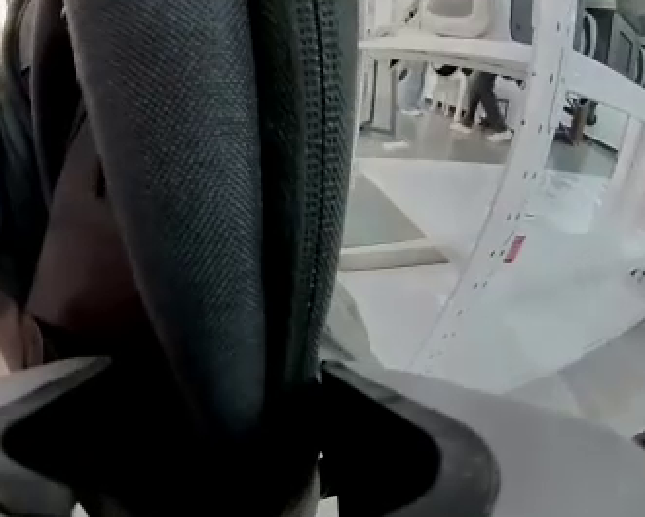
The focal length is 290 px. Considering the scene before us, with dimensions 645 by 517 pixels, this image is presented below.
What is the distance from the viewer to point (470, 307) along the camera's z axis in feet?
1.669

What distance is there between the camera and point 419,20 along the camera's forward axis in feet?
1.747

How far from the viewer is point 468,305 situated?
0.506m

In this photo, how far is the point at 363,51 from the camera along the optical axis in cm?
68.9

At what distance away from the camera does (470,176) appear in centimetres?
97.2
